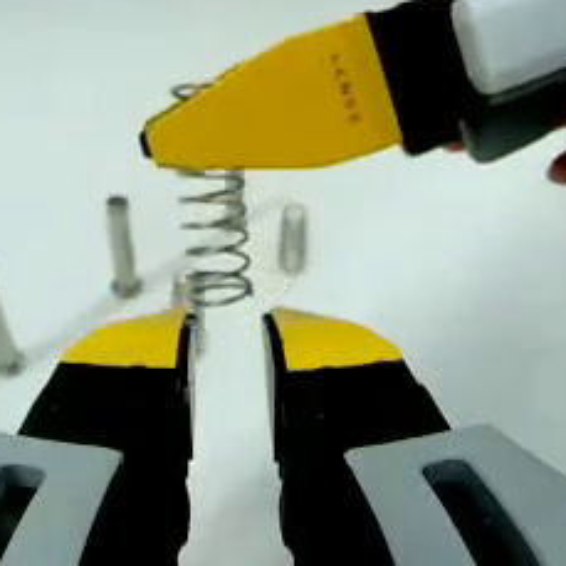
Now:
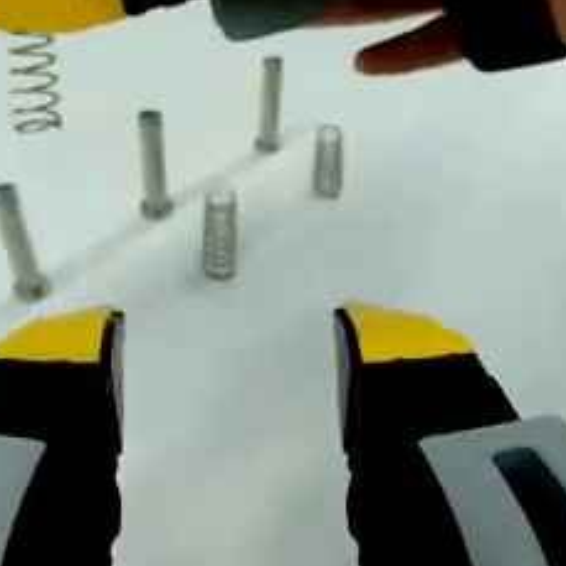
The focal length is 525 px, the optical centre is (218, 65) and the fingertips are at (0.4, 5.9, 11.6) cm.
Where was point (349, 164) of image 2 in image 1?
[313, 240]
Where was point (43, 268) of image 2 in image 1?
[19, 345]
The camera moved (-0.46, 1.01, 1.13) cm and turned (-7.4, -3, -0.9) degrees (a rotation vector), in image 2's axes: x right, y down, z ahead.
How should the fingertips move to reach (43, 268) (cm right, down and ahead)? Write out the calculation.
In image 1: (19, 345)
Lens distortion: too large to triangulate
Depth by eye: about 22.0 cm
Right of the camera: about -8.1 cm
Down from the camera: about 9.4 cm
From the fingertips = (right, down, depth) - fingertips = (-8.1, 9.4, 22.0) - (0.4, 5.9, 11.6) = (-8.5, 3.5, 10.4) cm
Would the fingertips close on that exact spot? no
